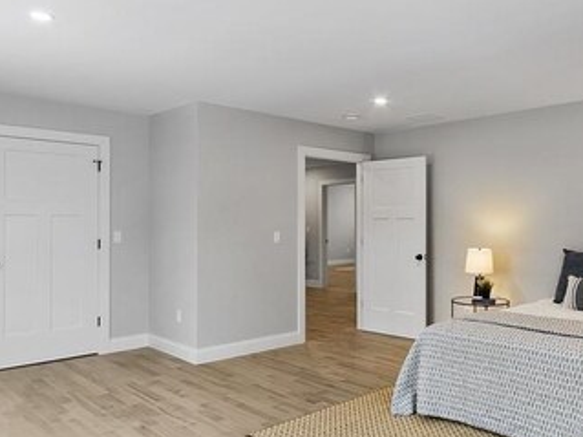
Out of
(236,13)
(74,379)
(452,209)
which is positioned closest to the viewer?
(236,13)

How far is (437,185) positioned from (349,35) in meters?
2.99

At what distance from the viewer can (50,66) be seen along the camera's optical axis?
412 centimetres

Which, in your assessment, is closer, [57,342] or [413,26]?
[413,26]

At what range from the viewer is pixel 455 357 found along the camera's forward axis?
334cm

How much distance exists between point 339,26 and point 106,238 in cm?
349

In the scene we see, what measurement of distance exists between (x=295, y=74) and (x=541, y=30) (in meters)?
1.78

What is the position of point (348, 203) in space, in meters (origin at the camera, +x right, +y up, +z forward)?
(1.37, 0.35, 12.63)

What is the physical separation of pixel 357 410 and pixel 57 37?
298cm

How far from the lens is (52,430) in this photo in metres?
3.62

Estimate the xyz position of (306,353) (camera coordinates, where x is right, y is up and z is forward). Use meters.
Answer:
(0.17, -1.30, 5.34)

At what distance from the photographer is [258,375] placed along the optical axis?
4.63 meters

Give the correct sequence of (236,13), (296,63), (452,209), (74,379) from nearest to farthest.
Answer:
(236,13) → (296,63) → (74,379) → (452,209)

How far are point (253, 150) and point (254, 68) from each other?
158cm

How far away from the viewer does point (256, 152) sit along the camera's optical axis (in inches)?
216

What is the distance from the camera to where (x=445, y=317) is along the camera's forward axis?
5683 millimetres

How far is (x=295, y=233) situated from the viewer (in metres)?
5.81

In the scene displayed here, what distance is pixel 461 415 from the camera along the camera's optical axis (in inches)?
129

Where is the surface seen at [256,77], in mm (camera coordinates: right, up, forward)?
(-238, 1064, 4172)

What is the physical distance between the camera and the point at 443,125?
225 inches

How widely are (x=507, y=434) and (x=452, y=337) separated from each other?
0.65m

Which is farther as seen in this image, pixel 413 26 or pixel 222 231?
pixel 222 231

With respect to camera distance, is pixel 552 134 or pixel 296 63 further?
pixel 552 134
